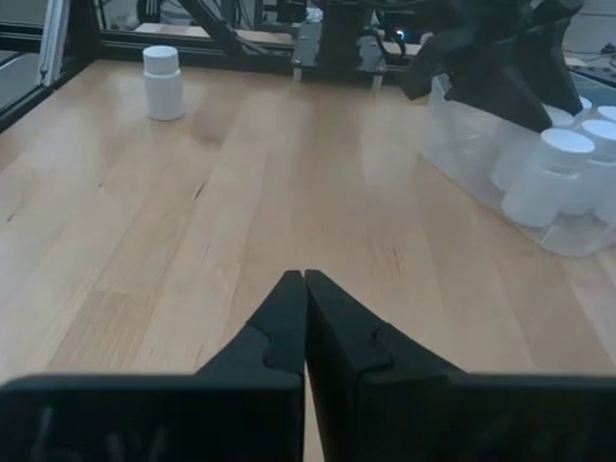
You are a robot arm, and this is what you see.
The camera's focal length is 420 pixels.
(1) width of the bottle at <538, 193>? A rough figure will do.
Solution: Around 38 millimeters, I'd say.
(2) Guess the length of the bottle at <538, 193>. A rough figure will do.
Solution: Approximately 79 millimeters.
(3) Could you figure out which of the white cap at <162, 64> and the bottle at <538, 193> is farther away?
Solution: The white cap, I'd say.
